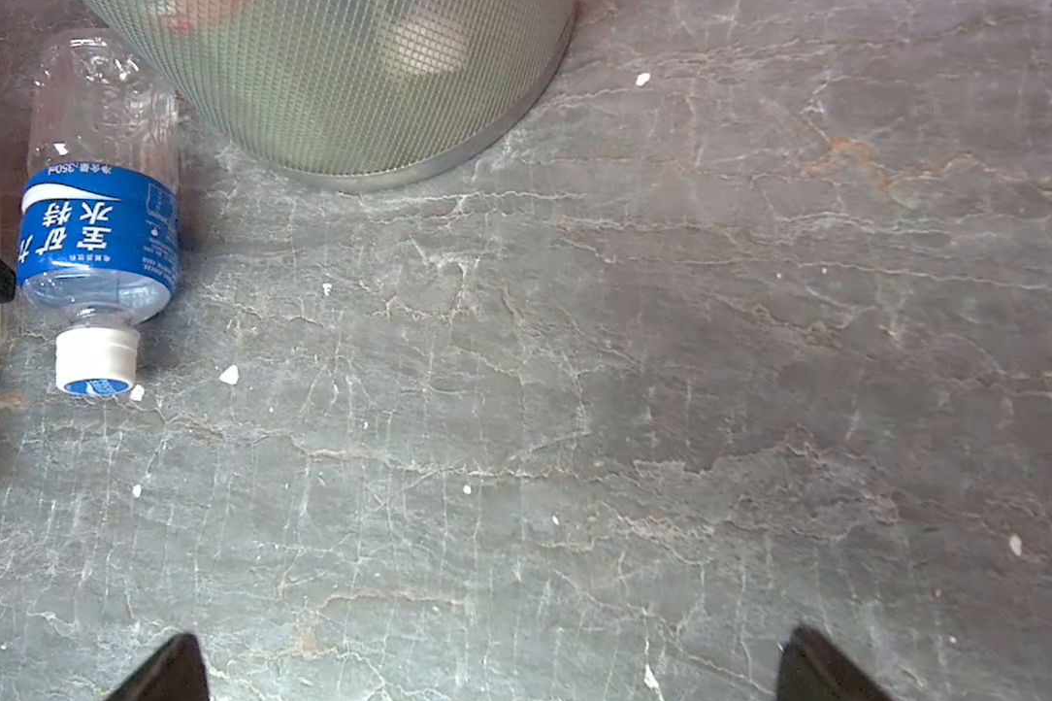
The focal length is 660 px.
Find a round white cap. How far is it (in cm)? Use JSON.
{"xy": [96, 353], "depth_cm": 28.2}
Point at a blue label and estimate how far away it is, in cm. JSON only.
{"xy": [96, 212], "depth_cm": 28.3}
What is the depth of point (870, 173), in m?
0.289
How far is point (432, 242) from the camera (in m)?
0.316
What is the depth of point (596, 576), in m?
0.258
